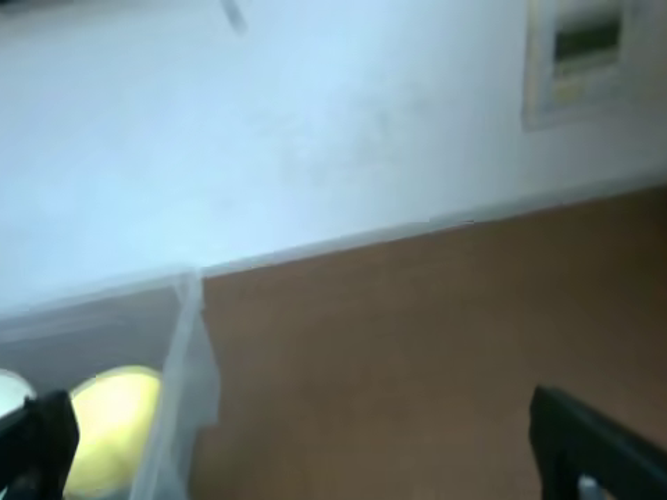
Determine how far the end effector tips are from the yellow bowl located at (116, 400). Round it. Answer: Approximately 16 inches
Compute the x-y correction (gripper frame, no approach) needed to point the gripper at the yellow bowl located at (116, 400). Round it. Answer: 7 inches to the left, 10 inches down
